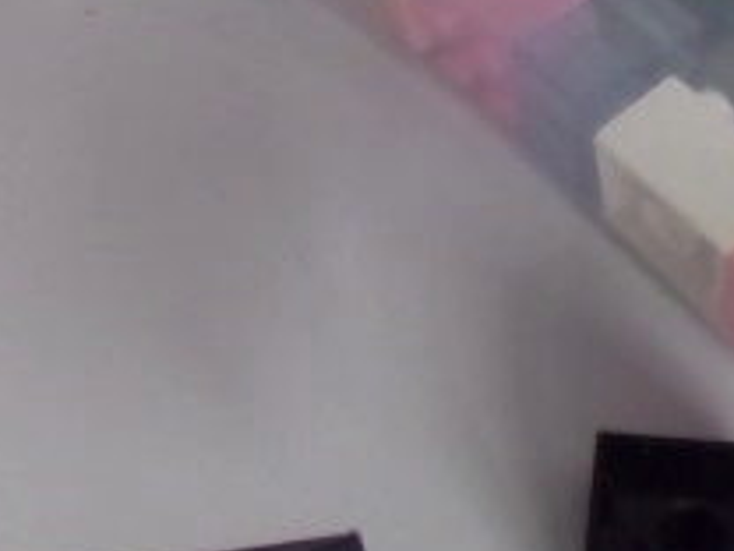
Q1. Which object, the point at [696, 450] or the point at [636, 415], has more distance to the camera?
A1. The point at [636, 415] is more distant.

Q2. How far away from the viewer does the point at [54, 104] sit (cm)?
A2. I'd say 22.7 centimetres.

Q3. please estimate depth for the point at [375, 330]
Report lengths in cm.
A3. Close to 16.1 centimetres.

